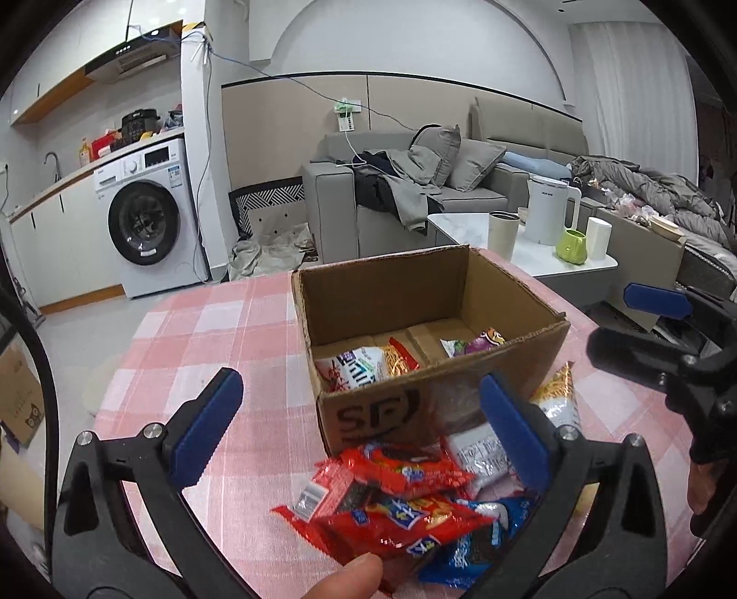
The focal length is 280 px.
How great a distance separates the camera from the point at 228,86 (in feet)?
6.662

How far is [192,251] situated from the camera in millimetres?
1704

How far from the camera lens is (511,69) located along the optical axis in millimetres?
2475

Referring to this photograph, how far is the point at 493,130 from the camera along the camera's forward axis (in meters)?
2.692

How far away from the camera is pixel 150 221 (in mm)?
1569

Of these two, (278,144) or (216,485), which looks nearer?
(216,485)

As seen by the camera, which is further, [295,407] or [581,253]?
[581,253]

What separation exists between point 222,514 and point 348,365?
20.2 cm

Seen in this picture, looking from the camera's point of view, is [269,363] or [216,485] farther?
[269,363]

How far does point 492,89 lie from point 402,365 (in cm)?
380.8

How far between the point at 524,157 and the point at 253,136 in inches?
104.49

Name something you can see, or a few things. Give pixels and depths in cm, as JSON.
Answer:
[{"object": "pink checked bench", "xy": [207, 332], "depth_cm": 43.0}, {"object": "cardboard box", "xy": [429, 318], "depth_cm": 38.2}]

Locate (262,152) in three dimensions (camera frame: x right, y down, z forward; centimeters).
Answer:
(-96.0, -134.0, 243.2)

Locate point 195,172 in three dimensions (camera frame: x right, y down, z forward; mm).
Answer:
(-1084, -766, 1521)

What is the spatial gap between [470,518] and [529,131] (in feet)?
13.057

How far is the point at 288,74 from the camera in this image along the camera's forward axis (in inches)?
85.17

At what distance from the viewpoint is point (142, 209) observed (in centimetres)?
151.0

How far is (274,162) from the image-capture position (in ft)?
8.224
